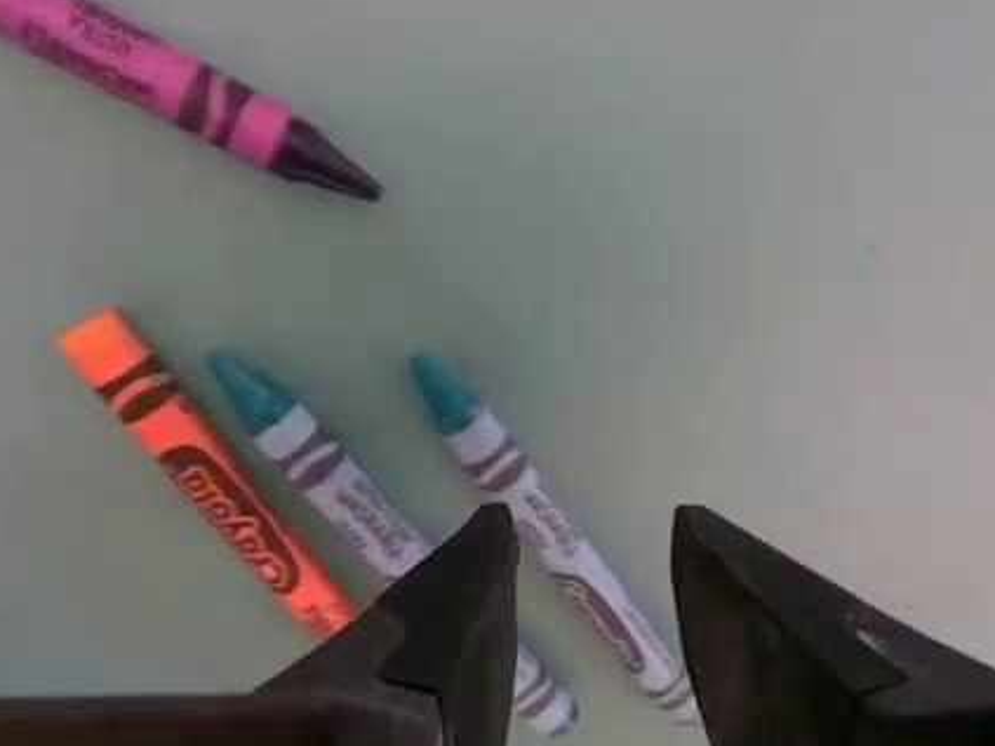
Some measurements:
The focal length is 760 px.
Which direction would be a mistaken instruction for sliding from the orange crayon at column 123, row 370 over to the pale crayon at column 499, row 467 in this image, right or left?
left
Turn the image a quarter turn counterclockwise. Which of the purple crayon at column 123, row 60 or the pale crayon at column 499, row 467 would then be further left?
the purple crayon
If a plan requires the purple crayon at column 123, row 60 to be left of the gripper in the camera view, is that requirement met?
yes
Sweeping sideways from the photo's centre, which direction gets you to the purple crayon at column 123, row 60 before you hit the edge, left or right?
left
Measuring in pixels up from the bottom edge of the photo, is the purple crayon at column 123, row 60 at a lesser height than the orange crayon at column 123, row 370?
no
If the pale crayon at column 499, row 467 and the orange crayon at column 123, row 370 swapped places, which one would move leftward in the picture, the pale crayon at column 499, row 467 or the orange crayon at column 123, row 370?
the pale crayon
